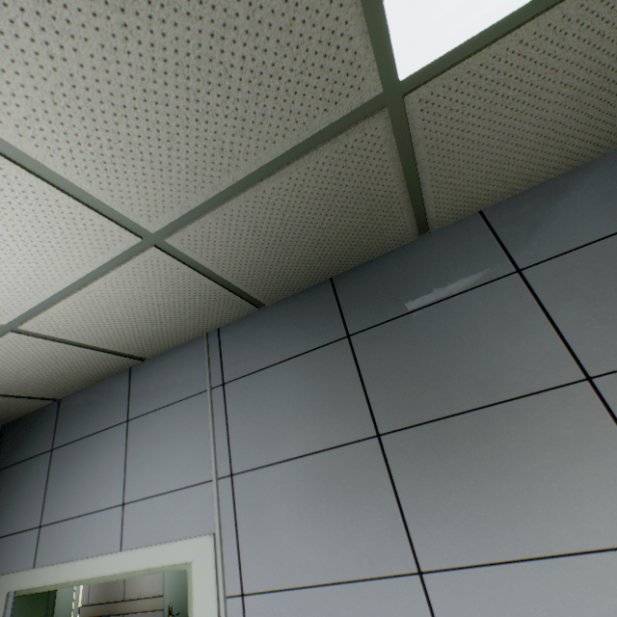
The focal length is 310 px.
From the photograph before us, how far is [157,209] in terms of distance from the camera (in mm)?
1113

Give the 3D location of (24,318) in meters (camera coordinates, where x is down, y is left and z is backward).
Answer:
(0.05, 1.40, -1.52)

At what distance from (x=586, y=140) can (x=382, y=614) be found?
6.66 ft

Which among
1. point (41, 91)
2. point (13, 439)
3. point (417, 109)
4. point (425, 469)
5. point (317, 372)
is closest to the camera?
point (41, 91)

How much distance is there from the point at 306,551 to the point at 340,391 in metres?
0.69

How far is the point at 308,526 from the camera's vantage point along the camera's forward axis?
1.37 m

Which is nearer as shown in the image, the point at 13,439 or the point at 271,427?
the point at 271,427

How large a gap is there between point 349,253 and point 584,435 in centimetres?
117

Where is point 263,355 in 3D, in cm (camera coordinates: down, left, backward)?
(27, 26, -178)

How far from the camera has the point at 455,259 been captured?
1487 mm

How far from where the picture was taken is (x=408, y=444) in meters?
1.31

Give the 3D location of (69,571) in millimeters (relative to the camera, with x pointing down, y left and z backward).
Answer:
(1573, 1429, -1848)

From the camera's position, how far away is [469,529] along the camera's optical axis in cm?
113

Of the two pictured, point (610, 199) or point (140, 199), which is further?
point (610, 199)

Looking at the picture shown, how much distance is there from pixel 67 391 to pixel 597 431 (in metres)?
3.18

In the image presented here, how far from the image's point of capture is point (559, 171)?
1.39m

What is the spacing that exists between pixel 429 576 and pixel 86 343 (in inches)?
80.5

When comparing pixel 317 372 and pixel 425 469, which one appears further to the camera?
pixel 317 372

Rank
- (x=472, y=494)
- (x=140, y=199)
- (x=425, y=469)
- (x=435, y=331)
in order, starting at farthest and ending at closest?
1. (x=435, y=331)
2. (x=425, y=469)
3. (x=472, y=494)
4. (x=140, y=199)

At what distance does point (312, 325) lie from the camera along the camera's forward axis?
67.3 inches

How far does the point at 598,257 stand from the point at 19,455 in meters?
3.95

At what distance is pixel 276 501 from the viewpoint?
1.47 meters

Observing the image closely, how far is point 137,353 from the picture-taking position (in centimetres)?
208
